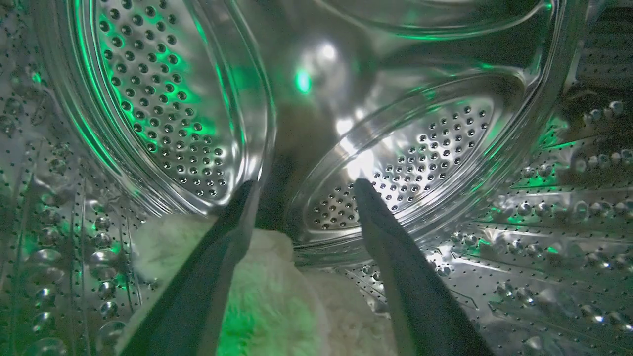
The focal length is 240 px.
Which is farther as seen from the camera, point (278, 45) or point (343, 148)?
point (343, 148)

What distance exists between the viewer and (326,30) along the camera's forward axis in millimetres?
244

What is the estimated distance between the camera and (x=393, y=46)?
0.26 metres

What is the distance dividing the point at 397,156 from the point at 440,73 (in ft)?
0.36

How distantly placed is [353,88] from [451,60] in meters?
0.12

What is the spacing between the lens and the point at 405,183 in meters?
0.32

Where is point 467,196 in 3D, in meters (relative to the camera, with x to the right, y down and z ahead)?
(0.199, 0.031, 0.307)

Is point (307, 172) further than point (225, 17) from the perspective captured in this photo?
Yes

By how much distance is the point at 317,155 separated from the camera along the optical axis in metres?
0.31

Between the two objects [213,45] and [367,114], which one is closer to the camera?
[213,45]

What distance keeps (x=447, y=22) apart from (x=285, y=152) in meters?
0.23

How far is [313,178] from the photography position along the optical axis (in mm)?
313

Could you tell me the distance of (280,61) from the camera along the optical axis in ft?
0.83

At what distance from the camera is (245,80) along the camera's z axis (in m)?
0.26

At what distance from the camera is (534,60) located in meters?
0.25

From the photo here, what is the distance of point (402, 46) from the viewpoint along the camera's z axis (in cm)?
25.8

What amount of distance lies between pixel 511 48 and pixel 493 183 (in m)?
0.15

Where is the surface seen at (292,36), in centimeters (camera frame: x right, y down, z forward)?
(-2.1, -14.0, 24.5)

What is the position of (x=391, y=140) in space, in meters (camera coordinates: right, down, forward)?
(0.103, -0.041, 0.314)

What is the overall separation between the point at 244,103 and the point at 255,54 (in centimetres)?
5.4

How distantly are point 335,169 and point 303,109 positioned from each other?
0.290 feet
